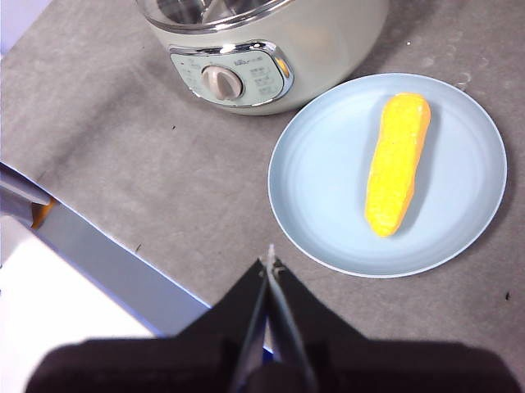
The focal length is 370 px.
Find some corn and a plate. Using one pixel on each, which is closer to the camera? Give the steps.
Corn: at (398, 163), depth: about 30.7 cm
Plate: at (311, 179), depth: about 36.6 cm
Compare the depths: 30.7 < 36.6
Answer: corn
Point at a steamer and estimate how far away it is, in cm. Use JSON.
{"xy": [328, 40], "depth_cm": 33.2}
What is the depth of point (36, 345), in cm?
39.4
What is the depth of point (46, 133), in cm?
55.2
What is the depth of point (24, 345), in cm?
40.0
